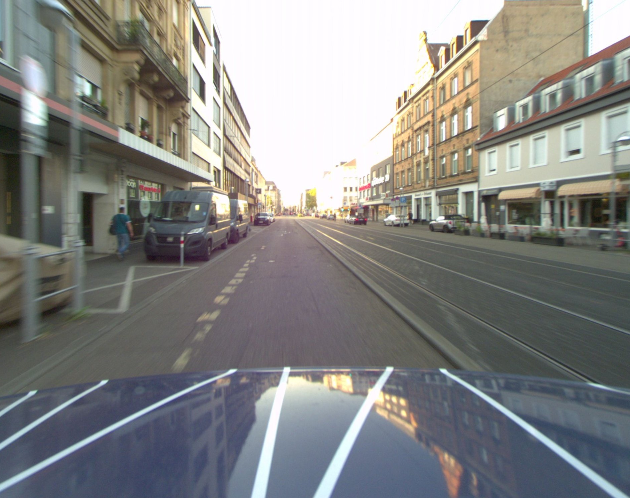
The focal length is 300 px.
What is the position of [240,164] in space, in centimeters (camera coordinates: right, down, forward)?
(-1149, -1175, 4014)

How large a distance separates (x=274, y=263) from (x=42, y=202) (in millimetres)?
6709

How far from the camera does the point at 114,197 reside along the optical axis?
10.4 meters

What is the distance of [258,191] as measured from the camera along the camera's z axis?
61776mm

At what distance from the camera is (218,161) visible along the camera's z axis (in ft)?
91.0

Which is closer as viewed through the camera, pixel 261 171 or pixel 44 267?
pixel 44 267

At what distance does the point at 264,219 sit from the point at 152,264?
29054 mm

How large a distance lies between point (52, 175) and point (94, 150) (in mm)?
1554

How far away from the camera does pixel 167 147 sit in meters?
15.1

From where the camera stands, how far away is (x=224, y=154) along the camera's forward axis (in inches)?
1178

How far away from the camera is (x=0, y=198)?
7.21 meters

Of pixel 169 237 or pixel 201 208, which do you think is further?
pixel 201 208

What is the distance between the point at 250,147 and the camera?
168 ft

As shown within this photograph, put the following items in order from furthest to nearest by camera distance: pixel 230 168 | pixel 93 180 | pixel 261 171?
pixel 261 171
pixel 230 168
pixel 93 180

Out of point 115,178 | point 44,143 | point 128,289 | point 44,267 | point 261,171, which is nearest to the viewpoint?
point 44,267

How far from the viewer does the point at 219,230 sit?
37.6 feet

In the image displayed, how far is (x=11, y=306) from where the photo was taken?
3.45 m

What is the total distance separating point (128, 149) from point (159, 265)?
12.4 ft

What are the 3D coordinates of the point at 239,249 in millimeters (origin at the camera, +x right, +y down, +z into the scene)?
(-4023, 3, 14258)

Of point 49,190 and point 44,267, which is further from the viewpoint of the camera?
point 49,190

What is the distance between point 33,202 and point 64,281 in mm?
4797

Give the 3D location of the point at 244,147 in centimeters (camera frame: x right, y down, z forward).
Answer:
(-1209, -1578, 4465)

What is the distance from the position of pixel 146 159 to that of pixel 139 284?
17.5ft
